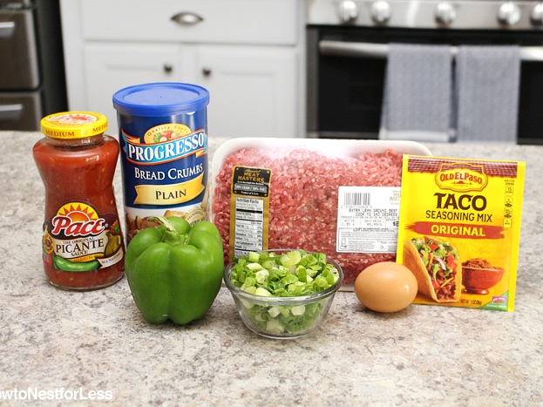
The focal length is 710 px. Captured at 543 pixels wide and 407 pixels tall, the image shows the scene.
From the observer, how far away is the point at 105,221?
3.30ft

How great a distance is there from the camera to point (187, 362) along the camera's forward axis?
2.83ft

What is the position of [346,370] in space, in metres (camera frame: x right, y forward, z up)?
(0.09, 0.84, -0.20)

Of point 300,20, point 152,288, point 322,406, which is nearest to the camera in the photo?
point 322,406

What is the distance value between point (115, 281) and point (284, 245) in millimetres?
261

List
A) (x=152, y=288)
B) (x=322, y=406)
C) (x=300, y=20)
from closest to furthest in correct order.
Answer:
(x=322, y=406)
(x=152, y=288)
(x=300, y=20)

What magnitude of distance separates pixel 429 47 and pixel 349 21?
296 mm

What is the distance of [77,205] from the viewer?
3.23 feet

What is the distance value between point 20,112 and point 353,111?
4.24ft

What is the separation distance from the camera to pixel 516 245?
3.23 feet

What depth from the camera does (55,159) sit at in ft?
3.17

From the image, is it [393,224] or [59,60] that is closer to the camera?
[393,224]

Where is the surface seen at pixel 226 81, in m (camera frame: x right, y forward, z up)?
(-0.17, 2.68, 0.46)

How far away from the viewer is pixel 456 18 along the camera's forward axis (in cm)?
248

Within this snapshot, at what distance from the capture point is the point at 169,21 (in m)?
2.63

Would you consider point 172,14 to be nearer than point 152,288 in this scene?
No

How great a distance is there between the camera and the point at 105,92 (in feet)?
9.08

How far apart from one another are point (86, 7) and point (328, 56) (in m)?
0.93

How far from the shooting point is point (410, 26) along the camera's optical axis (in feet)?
8.22

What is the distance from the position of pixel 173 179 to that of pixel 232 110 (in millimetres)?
1744

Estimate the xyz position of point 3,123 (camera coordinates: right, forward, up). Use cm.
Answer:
(-106, 280, 32)

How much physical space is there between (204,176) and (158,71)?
5.78ft
